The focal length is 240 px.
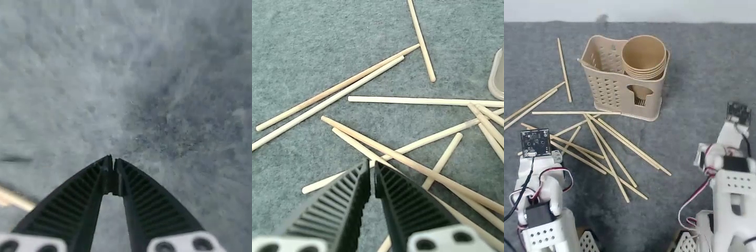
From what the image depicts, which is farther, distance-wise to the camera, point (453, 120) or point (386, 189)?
point (453, 120)

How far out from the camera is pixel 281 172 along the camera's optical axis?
0.198 meters

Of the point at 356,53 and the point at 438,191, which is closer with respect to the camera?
the point at 438,191

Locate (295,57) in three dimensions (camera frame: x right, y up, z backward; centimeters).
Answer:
(-8.9, 7.4, -26.4)

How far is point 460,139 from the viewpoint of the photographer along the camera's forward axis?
180 millimetres

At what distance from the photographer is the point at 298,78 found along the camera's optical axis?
248 millimetres

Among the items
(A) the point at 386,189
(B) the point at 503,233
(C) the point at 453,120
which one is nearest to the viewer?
(A) the point at 386,189

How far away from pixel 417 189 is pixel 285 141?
14.7 centimetres

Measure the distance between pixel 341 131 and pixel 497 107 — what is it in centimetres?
13.0

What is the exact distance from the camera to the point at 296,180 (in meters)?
0.192

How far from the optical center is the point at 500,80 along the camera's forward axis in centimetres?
18.4

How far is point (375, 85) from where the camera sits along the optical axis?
8.85 inches

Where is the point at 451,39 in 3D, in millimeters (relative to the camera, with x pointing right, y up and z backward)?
(73, 87, -235)

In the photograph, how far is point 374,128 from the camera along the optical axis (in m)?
0.202

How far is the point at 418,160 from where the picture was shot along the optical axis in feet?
0.595

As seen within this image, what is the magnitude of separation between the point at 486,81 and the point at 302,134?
0.168 meters

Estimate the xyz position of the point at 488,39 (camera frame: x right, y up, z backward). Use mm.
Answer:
(107, 84, -225)

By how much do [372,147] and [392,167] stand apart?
0.025m

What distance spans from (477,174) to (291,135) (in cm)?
15.7

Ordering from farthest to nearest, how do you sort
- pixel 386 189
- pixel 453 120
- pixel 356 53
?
pixel 356 53
pixel 453 120
pixel 386 189

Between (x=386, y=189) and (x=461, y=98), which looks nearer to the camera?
(x=386, y=189)

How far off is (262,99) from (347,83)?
8.6cm

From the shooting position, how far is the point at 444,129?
0.621 ft
